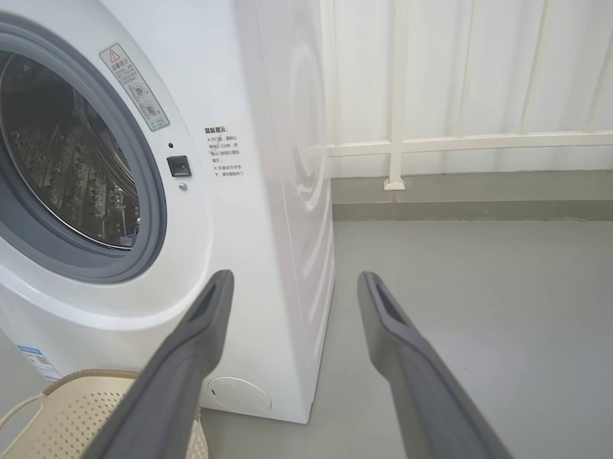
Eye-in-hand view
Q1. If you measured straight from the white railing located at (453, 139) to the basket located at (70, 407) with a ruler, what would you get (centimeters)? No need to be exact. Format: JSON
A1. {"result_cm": 130}

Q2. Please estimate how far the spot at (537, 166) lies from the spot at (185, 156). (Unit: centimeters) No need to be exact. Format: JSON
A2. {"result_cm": 138}

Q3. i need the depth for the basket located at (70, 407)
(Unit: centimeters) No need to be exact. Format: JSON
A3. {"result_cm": 49}

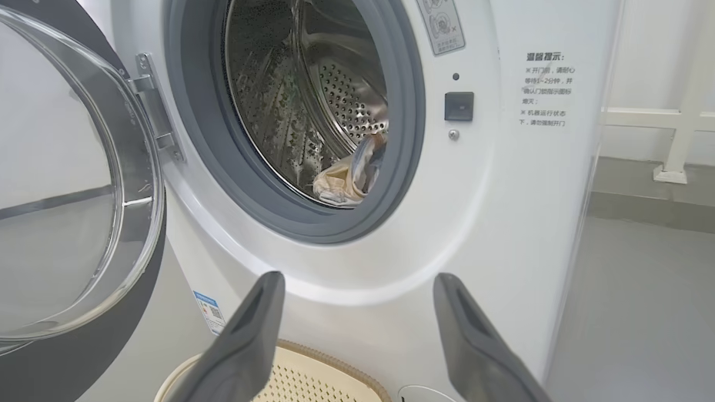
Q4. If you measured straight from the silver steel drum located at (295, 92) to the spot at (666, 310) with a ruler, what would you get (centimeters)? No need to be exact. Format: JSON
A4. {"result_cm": 84}

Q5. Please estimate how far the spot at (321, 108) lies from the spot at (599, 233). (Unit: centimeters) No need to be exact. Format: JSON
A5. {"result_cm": 75}

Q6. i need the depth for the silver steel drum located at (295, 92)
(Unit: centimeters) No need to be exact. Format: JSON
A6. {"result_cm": 81}

